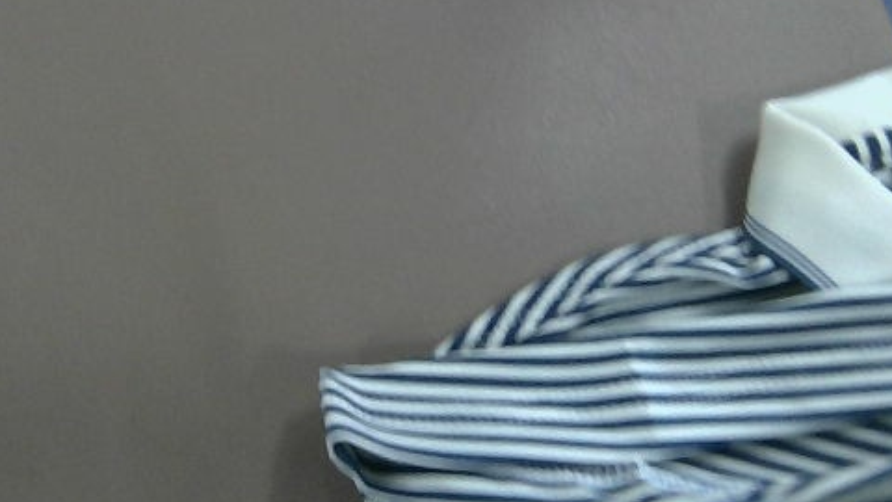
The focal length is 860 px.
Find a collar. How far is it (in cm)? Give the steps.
Position in the image: (822, 212)
Edges: (844, 82), (844, 283)
Apparent span = 283 − 82 = 201 px
Real span ≈ 6.4 cm
Distance from the camera = focal length × real span ÷ apparent span = 860 × 6.4 ÷ 201 = 27.4 cm
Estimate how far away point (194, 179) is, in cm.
25.9
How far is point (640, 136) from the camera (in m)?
0.271
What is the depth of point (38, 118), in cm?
26.4
